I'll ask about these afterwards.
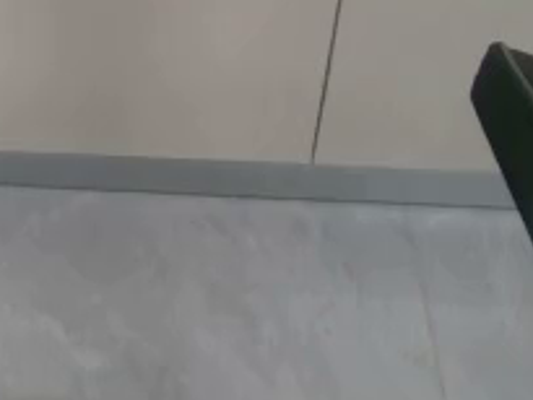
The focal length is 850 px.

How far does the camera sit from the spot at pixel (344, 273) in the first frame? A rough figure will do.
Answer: 92 cm
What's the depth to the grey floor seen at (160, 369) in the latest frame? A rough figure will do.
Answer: 82 cm
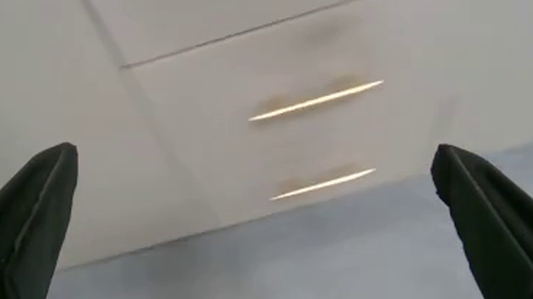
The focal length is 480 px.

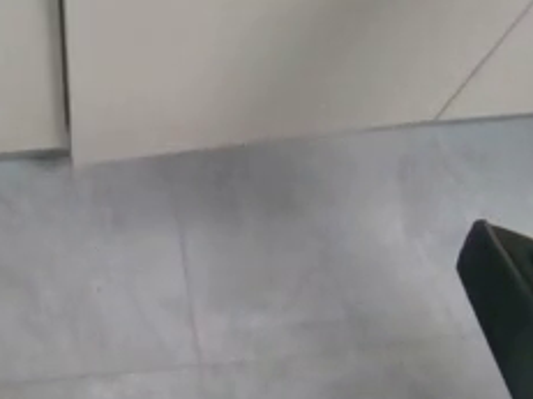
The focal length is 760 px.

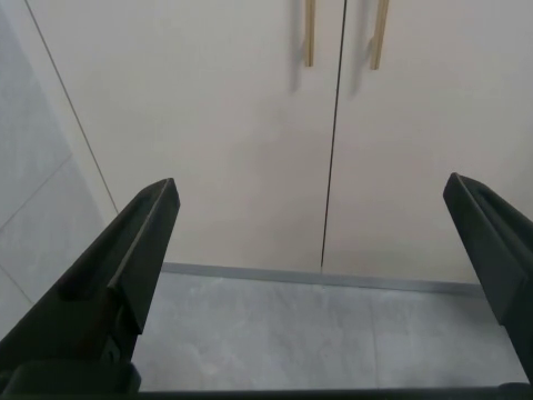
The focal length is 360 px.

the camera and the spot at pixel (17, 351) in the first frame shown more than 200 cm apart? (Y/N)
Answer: N
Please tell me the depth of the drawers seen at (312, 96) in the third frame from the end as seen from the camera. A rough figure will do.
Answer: 60 cm
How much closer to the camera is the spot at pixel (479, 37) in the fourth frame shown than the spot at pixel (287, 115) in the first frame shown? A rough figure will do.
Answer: 42 cm
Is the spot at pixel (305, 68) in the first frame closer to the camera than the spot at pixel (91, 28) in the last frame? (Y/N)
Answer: N
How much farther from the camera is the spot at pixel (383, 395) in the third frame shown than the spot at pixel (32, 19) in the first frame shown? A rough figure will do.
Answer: 11 cm
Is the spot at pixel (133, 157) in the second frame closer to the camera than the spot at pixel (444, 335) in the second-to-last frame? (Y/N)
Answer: Y
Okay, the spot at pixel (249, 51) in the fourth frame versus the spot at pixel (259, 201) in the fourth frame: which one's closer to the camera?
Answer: the spot at pixel (249, 51) in the fourth frame
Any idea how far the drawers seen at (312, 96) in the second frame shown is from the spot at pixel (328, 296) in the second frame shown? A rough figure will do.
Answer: 44 cm
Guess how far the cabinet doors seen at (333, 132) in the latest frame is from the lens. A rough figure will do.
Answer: 52 cm
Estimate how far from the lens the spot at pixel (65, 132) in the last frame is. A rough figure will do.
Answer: 58 cm
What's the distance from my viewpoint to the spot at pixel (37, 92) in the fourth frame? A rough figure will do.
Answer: 53 cm
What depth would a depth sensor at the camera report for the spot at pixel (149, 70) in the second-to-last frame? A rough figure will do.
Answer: 66 cm
